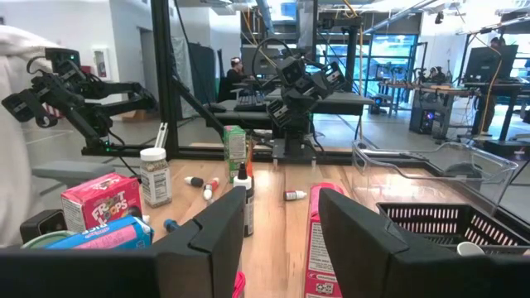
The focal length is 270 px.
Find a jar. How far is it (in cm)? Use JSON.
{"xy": [157, 194], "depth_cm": 50.8}
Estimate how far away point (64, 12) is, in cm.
413.1
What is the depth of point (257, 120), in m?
1.171
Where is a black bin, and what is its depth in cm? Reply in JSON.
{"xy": [451, 223], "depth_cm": 42.8}
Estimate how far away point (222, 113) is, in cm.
120.6
